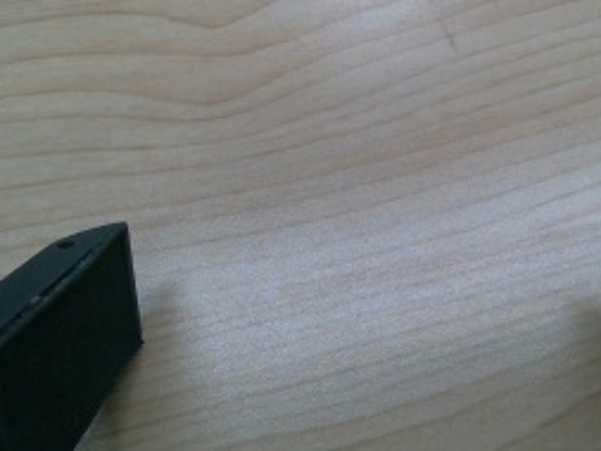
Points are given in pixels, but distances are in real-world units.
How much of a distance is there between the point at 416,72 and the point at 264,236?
0.06 m

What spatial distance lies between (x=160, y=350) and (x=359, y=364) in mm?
36

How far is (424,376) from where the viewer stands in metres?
0.09

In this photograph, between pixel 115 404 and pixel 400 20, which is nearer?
pixel 115 404

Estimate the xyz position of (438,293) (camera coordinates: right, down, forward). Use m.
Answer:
(0.026, 0.013, 0.097)

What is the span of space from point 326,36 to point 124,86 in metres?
0.05

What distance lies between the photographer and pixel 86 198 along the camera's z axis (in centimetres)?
11.1

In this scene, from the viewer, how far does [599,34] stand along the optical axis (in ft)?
0.40

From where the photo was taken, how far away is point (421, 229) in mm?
103

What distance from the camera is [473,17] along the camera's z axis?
128 mm

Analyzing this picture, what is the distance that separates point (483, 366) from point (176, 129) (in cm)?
8.1

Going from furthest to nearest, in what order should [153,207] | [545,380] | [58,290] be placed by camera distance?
[153,207] → [545,380] → [58,290]

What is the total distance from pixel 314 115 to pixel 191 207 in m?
0.04

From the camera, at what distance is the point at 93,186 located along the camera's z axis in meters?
0.11

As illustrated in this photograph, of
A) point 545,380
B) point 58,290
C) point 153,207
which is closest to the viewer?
point 58,290

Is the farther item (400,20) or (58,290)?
(400,20)

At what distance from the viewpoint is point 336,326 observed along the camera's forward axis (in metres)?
0.10

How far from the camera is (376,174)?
10.9cm

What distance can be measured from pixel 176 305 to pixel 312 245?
0.03 metres

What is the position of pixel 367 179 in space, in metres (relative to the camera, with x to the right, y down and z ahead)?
(0.014, -0.010, 0.109)

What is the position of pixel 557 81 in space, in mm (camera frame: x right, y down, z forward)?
(61, -34, 117)

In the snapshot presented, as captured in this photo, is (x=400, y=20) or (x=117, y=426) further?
(x=400, y=20)

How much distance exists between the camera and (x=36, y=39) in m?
0.13
